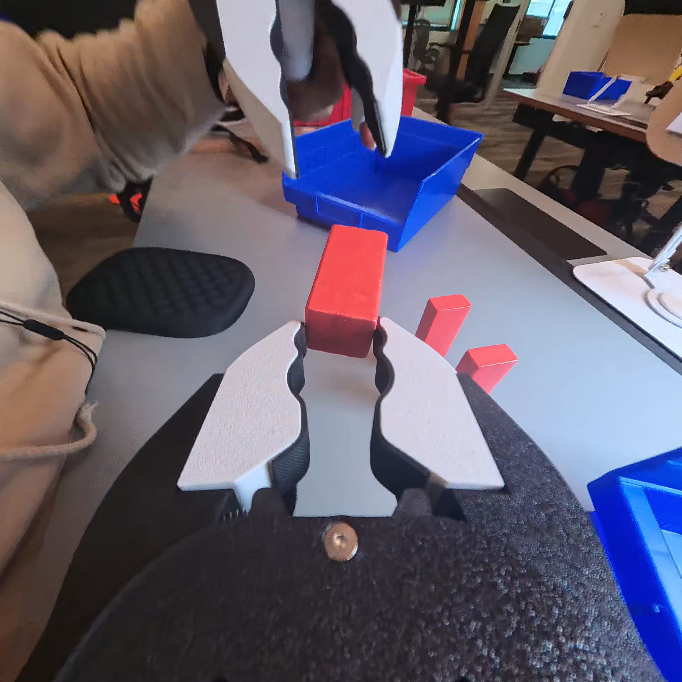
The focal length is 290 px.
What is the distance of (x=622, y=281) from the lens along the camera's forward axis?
39.8cm

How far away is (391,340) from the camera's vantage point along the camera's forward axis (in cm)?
11.0

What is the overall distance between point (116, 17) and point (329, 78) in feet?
3.795

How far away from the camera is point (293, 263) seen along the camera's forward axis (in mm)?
386

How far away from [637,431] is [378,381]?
293mm

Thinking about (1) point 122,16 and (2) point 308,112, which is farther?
(1) point 122,16

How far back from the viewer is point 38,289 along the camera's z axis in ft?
0.744

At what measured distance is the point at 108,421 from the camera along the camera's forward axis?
0.754 feet

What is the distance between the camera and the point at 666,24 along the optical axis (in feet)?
4.007

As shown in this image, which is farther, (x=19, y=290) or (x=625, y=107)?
(x=625, y=107)

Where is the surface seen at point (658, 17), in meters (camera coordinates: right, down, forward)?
(1.371, -1.397, 1.236)

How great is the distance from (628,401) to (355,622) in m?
0.357

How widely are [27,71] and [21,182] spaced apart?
0.294 ft

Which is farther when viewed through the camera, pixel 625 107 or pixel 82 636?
pixel 625 107

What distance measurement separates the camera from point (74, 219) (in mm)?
1892

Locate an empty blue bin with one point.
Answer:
[432,199]

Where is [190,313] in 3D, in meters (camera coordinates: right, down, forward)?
(-0.151, -0.027, 0.286)

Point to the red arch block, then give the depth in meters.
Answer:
(347, 291), 0.123 meters

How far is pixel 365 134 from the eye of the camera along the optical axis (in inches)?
7.65
